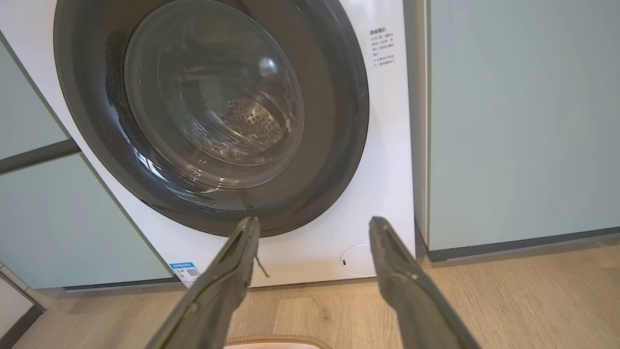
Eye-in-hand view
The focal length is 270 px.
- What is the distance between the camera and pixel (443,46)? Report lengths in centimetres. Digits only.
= 39.7
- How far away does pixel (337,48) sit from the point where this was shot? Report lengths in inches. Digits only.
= 14.2
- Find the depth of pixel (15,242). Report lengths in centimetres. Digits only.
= 70.1
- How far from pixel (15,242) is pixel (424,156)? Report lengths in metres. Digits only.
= 1.038
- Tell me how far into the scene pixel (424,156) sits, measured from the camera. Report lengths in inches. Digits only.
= 19.0
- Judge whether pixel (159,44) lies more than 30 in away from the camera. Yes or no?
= No.
